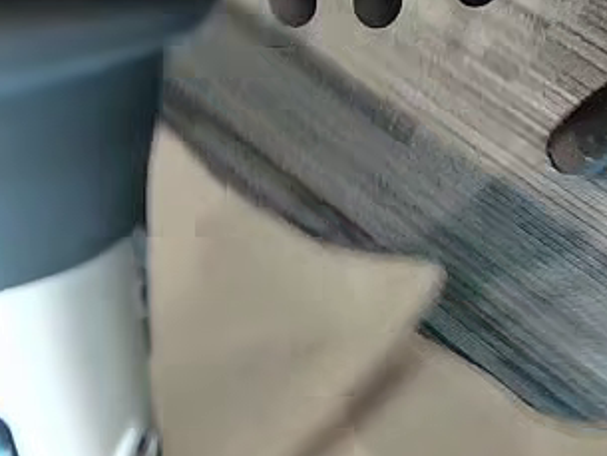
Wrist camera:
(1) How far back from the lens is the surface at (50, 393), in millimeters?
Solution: The depth is 71 mm.
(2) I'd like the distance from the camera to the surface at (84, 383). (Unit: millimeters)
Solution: 73 mm, roughly.
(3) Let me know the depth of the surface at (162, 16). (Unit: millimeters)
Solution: That's 56 mm.
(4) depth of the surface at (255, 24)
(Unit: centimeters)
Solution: Roughly 65.4 cm.
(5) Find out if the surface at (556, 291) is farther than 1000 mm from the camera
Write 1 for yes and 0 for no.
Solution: 0
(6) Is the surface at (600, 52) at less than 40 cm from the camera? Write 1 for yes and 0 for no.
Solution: 0
